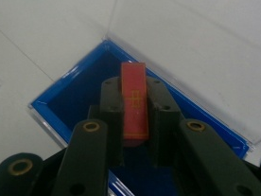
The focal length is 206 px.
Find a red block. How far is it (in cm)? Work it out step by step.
Location: (134, 106)
Opposite edges: (133, 62), (135, 144)
Size in pixels = √((135 - 133)² + (144 - 62)²) = 82 px
Actual size ≈ 3.7 cm
Distance from the camera = focal length · actual size / size in pixels = 206 · 3.7 / 82 = 9.3 cm
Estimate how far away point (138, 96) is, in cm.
9.2
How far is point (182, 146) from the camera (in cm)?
6.7
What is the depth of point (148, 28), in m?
0.203
